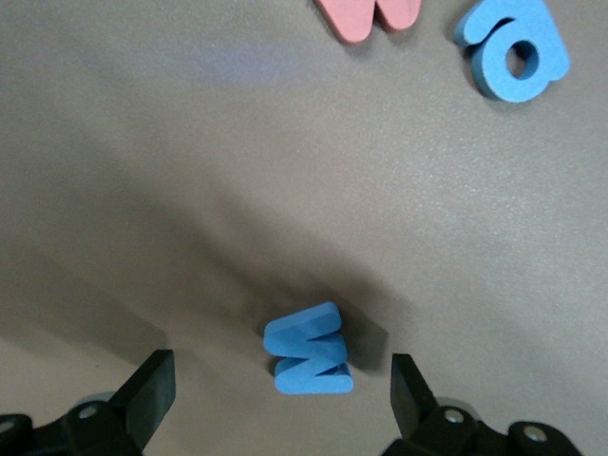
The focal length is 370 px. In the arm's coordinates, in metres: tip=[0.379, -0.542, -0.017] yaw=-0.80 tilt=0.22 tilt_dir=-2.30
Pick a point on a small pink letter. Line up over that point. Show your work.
Small pink letter: at (349, 16)
Where the gripper would land: (283, 371)
Gap right in the image ≈ 0.026 m
Gap up in the image ≈ 0.135 m
Image right, in the arm's axes = (cos(yaw), sin(yaw)) = (cos(-0.80), sin(-0.80)) = (0.697, -0.717)
Image up, in the arm's axes = (-sin(yaw), cos(yaw)) = (0.717, 0.697)
Move = gap right × image right + gap up × image up = 0.026 × (0.697, -0.717) + 0.135 × (0.717, 0.697) = (0.115, 0.075) m
New position = tip + move = (0.379, -0.542) + (0.115, 0.075) = (0.494, -0.467) m
Length of the move = √(0.115² + 0.075²) = 0.137 m
Already lined up (within 0.02 m)? 0.137 ≥ 0.02, so no
